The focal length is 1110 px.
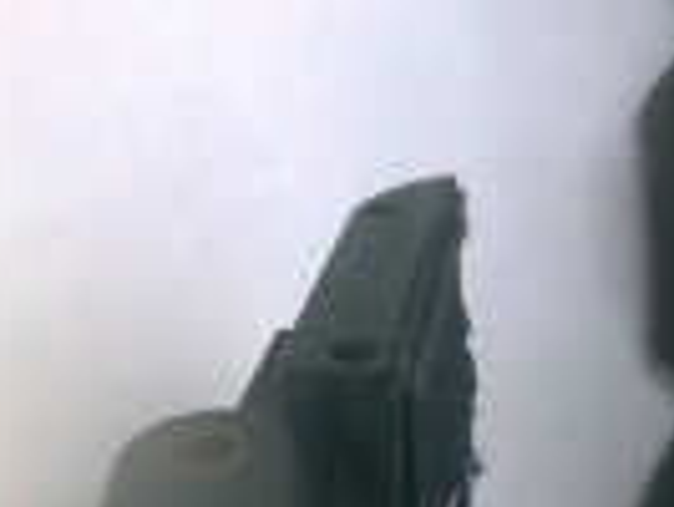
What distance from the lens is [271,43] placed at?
0.605 ft

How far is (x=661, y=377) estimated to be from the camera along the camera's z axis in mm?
154

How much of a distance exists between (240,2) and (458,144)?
0.148 feet

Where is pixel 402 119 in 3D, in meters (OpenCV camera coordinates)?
(0.011, -0.021, 0.176)

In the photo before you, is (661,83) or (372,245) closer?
(372,245)

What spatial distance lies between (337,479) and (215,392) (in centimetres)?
8.4

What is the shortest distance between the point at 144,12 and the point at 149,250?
0.044m

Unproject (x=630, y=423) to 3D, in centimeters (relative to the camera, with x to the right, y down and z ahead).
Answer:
(4.1, 2.4, 15.2)

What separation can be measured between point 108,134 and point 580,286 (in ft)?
0.248

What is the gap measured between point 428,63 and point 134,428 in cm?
7.3

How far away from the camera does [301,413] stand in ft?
0.247

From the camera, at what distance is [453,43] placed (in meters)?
0.183

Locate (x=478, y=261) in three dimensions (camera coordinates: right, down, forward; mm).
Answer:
(21, 1, 165)

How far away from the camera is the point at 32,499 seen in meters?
0.152

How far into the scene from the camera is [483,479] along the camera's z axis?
0.150 m

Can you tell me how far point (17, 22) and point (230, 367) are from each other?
0.070m

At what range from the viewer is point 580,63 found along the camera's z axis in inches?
7.10

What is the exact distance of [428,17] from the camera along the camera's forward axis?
186mm

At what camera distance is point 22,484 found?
15.3 cm

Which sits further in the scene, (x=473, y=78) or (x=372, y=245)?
(x=473, y=78)
